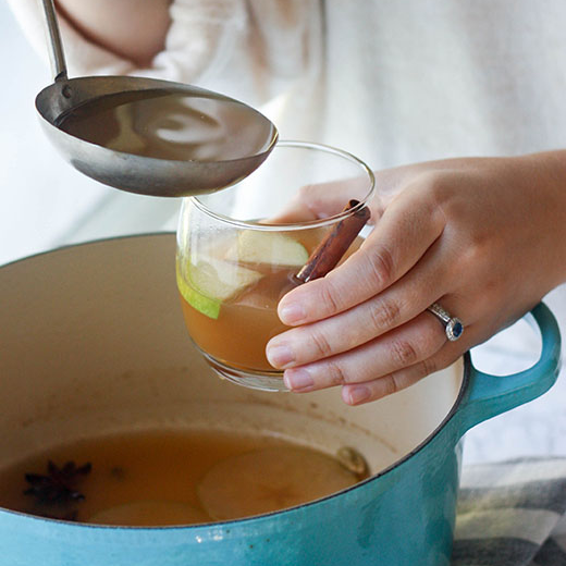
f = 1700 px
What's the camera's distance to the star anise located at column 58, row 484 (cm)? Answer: 76.4 cm
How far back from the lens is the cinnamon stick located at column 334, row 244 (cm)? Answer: 68.9 cm
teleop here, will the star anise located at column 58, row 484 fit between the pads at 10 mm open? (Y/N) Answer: N
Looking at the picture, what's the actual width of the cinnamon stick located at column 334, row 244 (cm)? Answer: 1.0 cm
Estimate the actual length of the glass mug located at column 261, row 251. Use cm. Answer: 9.9 cm
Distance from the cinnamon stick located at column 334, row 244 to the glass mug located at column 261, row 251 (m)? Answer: 0.030 m
